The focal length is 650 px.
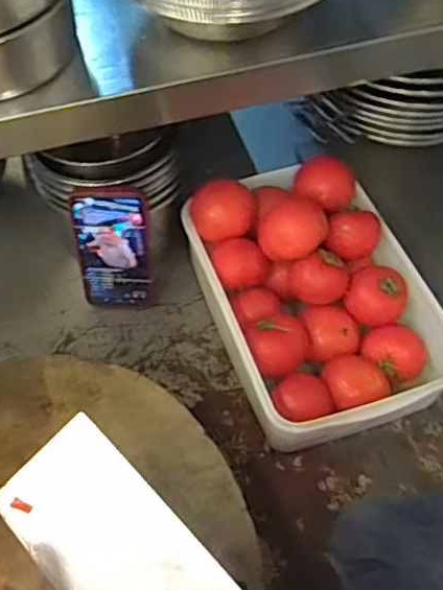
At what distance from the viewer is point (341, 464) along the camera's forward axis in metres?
0.645

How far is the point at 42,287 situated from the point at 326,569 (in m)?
0.427

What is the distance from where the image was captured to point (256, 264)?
66.4 centimetres

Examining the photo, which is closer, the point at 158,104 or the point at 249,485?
the point at 249,485

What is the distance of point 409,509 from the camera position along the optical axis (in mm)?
621

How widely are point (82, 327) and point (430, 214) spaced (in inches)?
17.53

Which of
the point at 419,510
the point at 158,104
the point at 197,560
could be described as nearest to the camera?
the point at 197,560

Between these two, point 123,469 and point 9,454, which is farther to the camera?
point 9,454

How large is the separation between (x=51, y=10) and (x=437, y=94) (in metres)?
0.455

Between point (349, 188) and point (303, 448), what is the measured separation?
27.2cm

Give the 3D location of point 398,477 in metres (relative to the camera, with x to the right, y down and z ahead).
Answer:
(0.167, 0.175, 0.639)

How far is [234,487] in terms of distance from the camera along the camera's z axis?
1.792 ft

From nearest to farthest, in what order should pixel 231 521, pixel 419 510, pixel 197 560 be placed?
pixel 197 560 < pixel 231 521 < pixel 419 510

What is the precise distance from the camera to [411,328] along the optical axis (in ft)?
2.206

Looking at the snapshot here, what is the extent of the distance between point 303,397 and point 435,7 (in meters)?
0.371

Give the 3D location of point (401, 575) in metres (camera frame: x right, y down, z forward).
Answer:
(0.156, 0.247, 0.585)

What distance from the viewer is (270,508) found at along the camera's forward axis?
0.617 metres

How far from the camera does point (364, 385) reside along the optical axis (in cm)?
63.5

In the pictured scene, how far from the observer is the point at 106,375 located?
599 mm

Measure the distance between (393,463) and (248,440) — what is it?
14.0cm

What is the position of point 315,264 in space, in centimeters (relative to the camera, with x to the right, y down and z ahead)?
(9.0, -3.0, 65.1)

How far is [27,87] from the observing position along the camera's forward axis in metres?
0.520
